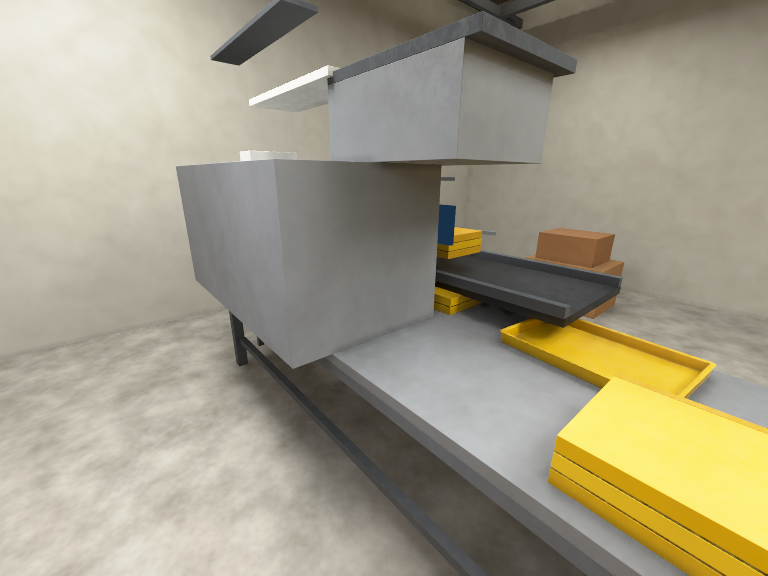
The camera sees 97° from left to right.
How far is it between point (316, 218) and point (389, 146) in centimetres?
41.8

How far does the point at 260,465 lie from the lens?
2.030 m

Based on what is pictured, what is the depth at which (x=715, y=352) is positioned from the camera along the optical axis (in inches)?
132.72

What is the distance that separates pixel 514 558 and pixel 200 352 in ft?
9.915

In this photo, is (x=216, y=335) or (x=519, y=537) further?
(x=216, y=335)

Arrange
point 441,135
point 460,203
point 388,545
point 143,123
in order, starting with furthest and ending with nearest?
point 460,203, point 143,123, point 388,545, point 441,135

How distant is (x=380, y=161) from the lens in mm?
1445

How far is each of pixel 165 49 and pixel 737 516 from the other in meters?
4.857

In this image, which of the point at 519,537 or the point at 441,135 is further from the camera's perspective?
the point at 519,537

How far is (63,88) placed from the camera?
3006mm

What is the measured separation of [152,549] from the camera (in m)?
1.572

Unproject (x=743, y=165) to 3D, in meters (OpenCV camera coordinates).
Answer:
(4.234, -1.443, 4.011)

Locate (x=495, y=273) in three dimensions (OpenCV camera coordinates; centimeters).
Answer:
(77.8, -10.1, 237.7)

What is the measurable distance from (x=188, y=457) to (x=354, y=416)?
1055 mm

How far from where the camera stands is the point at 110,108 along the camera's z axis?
10.608ft

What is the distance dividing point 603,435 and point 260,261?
1.373 meters

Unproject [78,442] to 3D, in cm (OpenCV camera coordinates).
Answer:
(-196.9, 99.6, 219.5)

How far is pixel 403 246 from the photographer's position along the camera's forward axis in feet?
5.644

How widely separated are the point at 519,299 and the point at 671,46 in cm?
492.0

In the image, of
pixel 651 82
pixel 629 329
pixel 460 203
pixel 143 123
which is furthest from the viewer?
pixel 460 203

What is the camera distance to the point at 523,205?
6.132 metres

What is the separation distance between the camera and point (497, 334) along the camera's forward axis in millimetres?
1802

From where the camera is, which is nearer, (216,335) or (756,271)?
(216,335)
